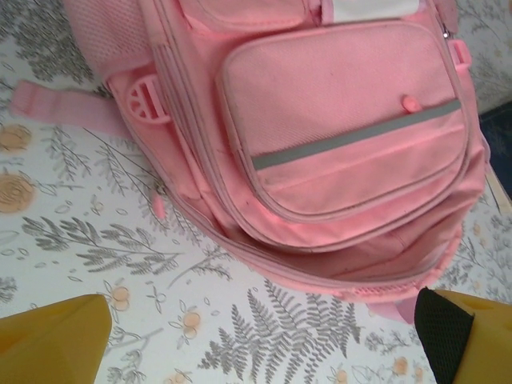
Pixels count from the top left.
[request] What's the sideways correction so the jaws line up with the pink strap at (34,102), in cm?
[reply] About 16.4 cm left.
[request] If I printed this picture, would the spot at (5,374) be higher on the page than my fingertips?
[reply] No.
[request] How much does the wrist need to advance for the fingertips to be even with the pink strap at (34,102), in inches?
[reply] Around 6.3 in to go.
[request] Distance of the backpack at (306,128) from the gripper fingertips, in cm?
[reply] It measures 16.8 cm.
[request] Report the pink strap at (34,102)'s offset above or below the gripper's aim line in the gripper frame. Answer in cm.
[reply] The TCP, moving up or down in the tool frame to center on the pink strap at (34,102), needs to go 3.3 cm up.
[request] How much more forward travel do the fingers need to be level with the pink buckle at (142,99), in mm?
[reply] 149 mm from the fingertips.
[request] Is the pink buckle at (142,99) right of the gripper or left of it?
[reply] Left, no doubt.
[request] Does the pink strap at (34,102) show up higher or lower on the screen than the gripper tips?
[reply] In the 2D image, the pink strap at (34,102) appears higher than the gripper tips.
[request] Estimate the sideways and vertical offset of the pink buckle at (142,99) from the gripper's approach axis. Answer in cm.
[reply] Move the gripper 8.2 cm left and 3.6 cm up.
